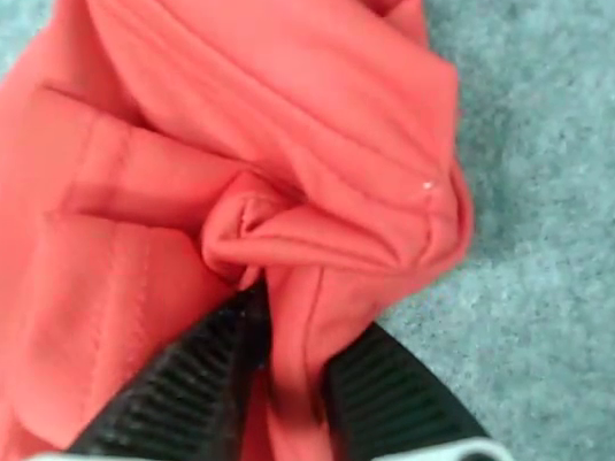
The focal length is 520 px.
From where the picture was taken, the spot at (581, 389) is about 5in away.
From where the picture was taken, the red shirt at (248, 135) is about 4in away.
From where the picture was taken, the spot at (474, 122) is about 4in away.
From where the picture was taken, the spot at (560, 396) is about 5in away.
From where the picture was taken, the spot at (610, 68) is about 4in away.
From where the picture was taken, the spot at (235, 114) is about 4in away.
